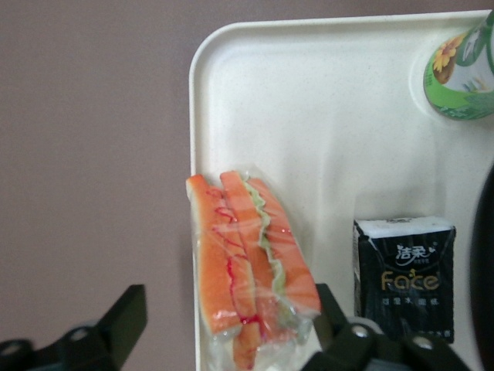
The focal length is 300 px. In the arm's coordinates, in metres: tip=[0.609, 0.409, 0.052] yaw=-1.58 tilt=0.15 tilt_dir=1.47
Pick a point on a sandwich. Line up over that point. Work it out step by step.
Sandwich: at (247, 263)
Going straight down, the gripper lands at: (231, 288)
Gap right in the image ≈ 0.014 m
Gap up in the image ≈ 0.025 m
Image right, in the arm's axes = (cos(yaw), sin(yaw)) = (cos(-1.58), sin(-1.58)) = (-0.009, -1.000)
Image up, in the arm's axes = (-sin(yaw), cos(yaw)) = (1.000, -0.009)
Move = gap right × image right + gap up × image up = 0.014 × (-0.009, -1.000) + 0.025 × (1.000, -0.009) = (0.025, -0.014) m
New position = tip + move = (0.609, 0.409) + (0.025, -0.014) = (0.634, 0.395) m
Length of the move = √(0.025² + (-0.014)²) = 0.029 m
Lined up before moving (within 0.02 m)? 0.029 ≥ 0.02, so no
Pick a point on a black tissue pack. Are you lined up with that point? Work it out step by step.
Black tissue pack: at (405, 273)
Going straight down, the gripper lands at: (231, 288)
Gap right in the image ≈ 0.096 m
Gap up in the image ≈ -0.001 m
Image right, in the arm's axes = (cos(yaw), sin(yaw)) = (cos(-1.58), sin(-1.58)) = (-0.009, -1.000)
Image up, in the arm's axes = (-sin(yaw), cos(yaw)) = (1.000, -0.009)
Move = gap right × image right + gap up × image up = 0.096 × (-0.009, -1.000) + (-0.001) × (1.000, -0.009) = (-0.002, -0.096) m
New position = tip + move = (0.609, 0.409) + (-0.002, -0.096) = (0.607, 0.313) m
Length of the move = √((-0.002)² + (-0.096)²) = 0.096 m
Lined up (within 0.02 m)? 0.096 ≥ 0.02, so no
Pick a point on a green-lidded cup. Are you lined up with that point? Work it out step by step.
Green-lidded cup: at (463, 77)
Going straight down, the gripper lands at: (231, 288)
Gap right in the image ≈ 0.116 m
Gap up in the image ≈ 0.104 m
Image right, in the arm's axes = (cos(yaw), sin(yaw)) = (cos(-1.58), sin(-1.58)) = (-0.009, -1.000)
Image up, in the arm's axes = (-sin(yaw), cos(yaw)) = (1.000, -0.009)
Move = gap right × image right + gap up × image up = 0.116 × (-0.009, -1.000) + 0.104 × (1.000, -0.009) = (0.103, -0.117) m
New position = tip + move = (0.609, 0.409) + (0.103, -0.117) = (0.712, 0.292) m
Length of the move = √(0.103² + (-0.117)²) = 0.156 m
Lined up (within 0.02 m)? 0.156 ≥ 0.02, so no
